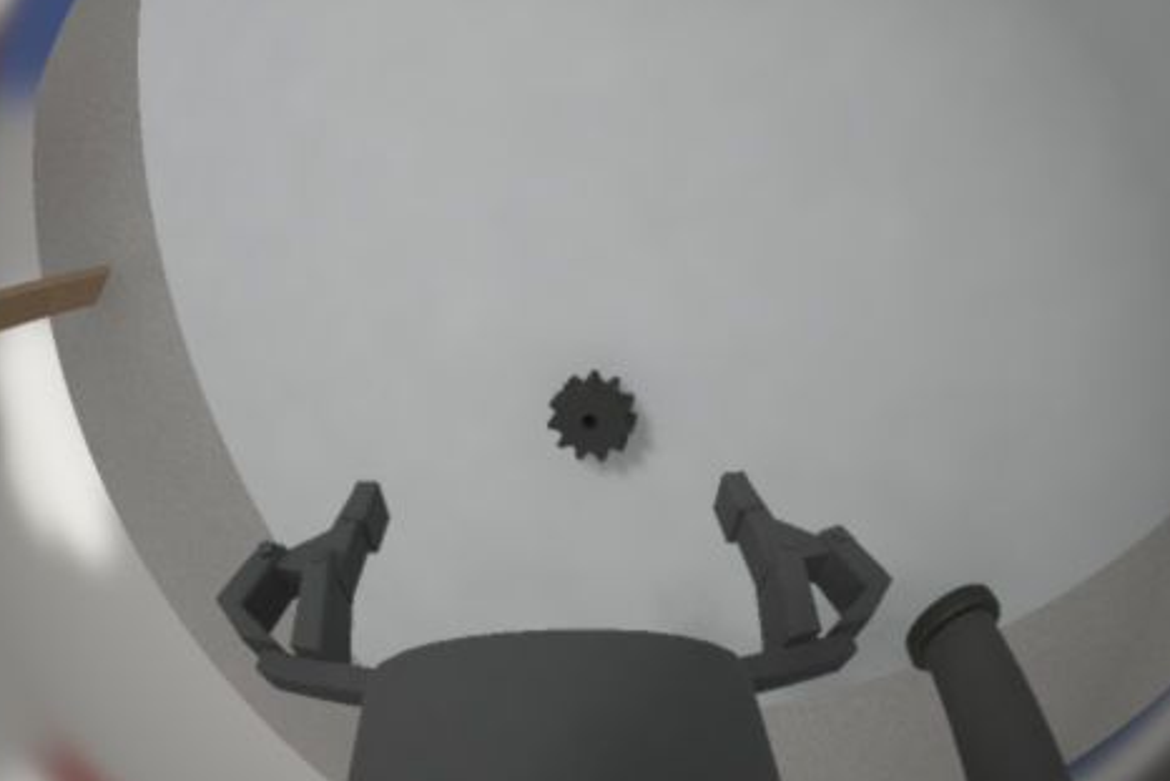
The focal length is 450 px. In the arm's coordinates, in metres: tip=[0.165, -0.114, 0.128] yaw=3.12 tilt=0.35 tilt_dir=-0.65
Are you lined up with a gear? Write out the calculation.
Gear: pixel (598, 405)
Spot straight below the gripper: (622, 361)
Gap right in the image ≈ -0.010 m
Gap up in the image ≈ -0.019 m
Image right, in the arm's axes = (cos(yaw), sin(yaw)) = (cos(3.12), sin(3.12)) = (-1.000, 0.022)
Image up, in the arm's axes = (-sin(yaw), cos(yaw)) = (-0.022, -1.000)
Move = gap right · image right + gap up · image up = -0.010 · (-1.000, 0.022) + (-0.019) · (-0.022, -1.000) = (0.010, 0.019) m
New position = tip + move = (0.165, -0.114) + (0.010, 0.019) = (0.175, -0.095) m
Distance to move = √(0.010² + 0.019²) = 0.021 m
Lined up (within 0.02 m)? 0.021 ≥ 0.02, so no
